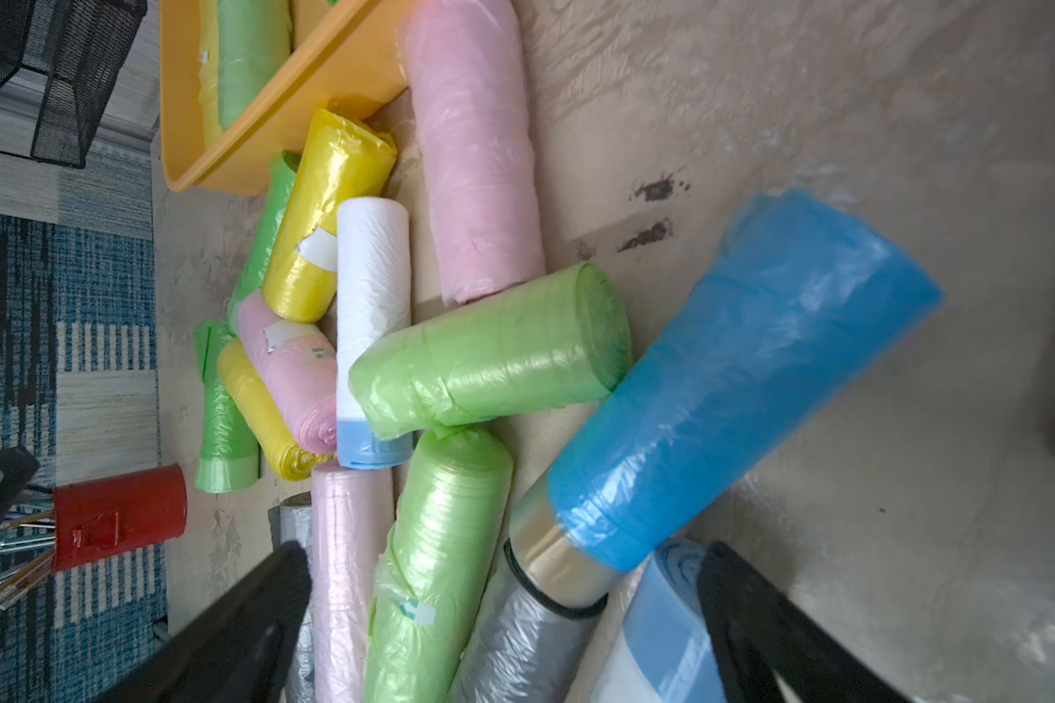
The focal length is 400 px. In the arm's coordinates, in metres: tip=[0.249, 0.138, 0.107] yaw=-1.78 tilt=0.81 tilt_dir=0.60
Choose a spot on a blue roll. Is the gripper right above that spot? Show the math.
Blue roll: at (742, 384)
Going straight down, the gripper lands at: (603, 508)
Error right in the image ≈ 0.042 m
Error up in the image ≈ 0.041 m
Image right, in the arm's axes = (cos(yaw), sin(yaw)) = (cos(-1.78), sin(-1.78)) = (-0.208, -0.978)
Image up, in the arm's axes = (-sin(yaw), cos(yaw)) = (0.978, -0.208)
Move = error right × image right + error up × image up = 0.042 × (-0.208, -0.978) + 0.041 × (0.978, -0.208) = (0.031, -0.050) m
New position = tip + move = (0.249, 0.138) + (0.031, -0.050) = (0.280, 0.088) m
Length of the move = √(0.031² + (-0.050)²) = 0.059 m
Lined up (within 0.02 m)? 0.059 ≥ 0.02, so no
